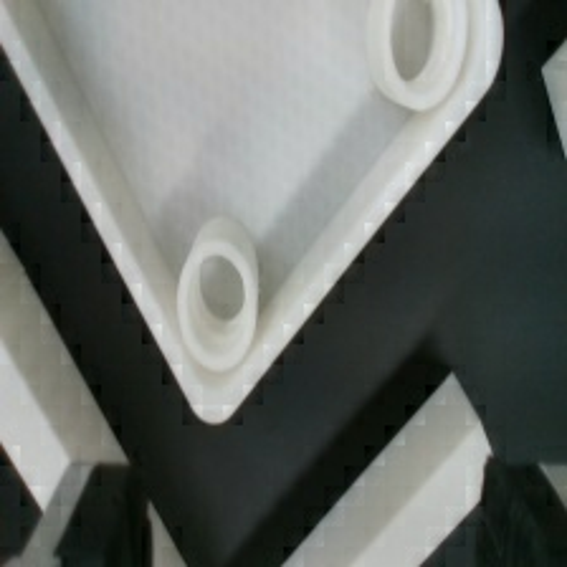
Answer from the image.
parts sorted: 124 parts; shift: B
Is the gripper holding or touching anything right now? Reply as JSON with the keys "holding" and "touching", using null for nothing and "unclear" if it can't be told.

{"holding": null, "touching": "unclear"}

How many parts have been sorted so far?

124 parts

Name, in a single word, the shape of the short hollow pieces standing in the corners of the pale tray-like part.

Cylinders

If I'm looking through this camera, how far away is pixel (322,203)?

around 7.4 in

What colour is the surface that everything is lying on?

Black or very dark grey

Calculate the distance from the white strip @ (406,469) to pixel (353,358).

around 1.5 in

